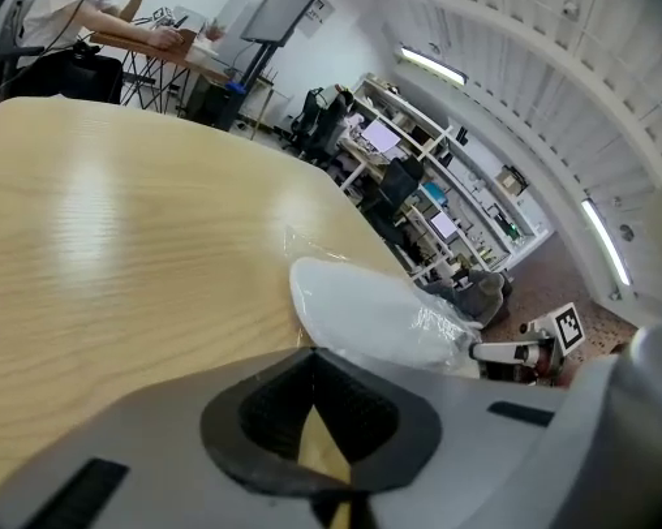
Distance of the surface at 227,107 relative to the surface at 309,254, in feet?
approx. 5.9 feet

Compute the depth of the surface at 399,224 in camera coordinates. [feet]
approx. 7.8 feet

How far away does the surface at 309,254 sit from the point where this was shot, in feet?
approx. 0.7 feet

Roughly how much farther back than the surface at 372,133 is the surface at 359,189, in feet?
approx. 2.8 feet

how far apart the surface at 372,133 and the surface at 198,151
[feet]
approx. 10.6 feet

